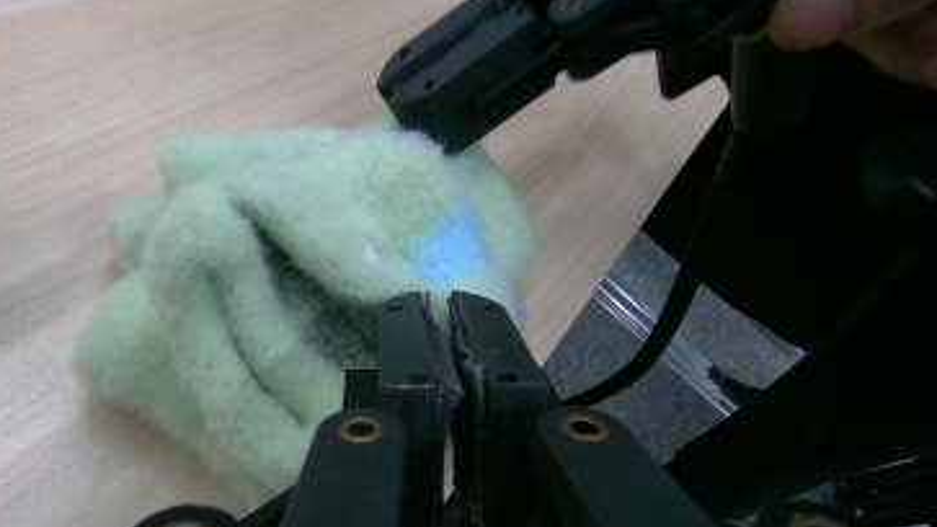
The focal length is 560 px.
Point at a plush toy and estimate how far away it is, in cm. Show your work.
Position in the image: (272, 288)
Opposite edges: (113, 399), (445, 157)
Size in pixels = sqrt((445 - 113)^2 + (399 - 157)^2) = 411 px
Physical size: about 9.3 cm
Distance from the camera = focal length * physical size / size in pixels = 560 * 9.3 / 411 = 12.7 cm
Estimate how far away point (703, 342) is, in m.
1.349
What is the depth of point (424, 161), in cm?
13.4
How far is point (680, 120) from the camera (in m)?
0.307
